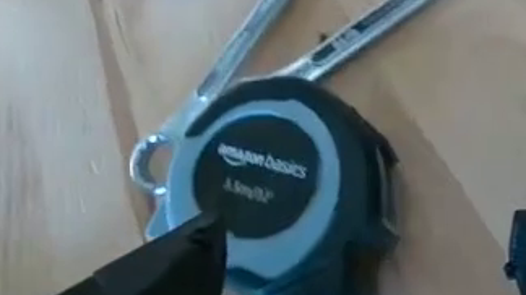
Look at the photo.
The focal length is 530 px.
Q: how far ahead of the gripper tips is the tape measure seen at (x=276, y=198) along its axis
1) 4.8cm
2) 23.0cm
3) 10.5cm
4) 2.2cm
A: 4
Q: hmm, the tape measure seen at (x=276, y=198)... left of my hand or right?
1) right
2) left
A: 2
